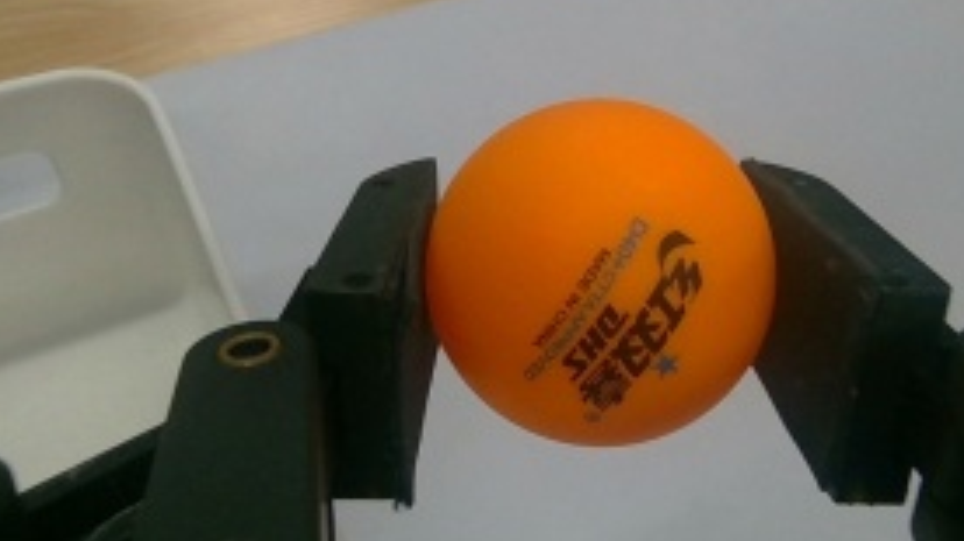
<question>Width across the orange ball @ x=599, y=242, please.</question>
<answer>Approx. 4.1 centimetres</answer>
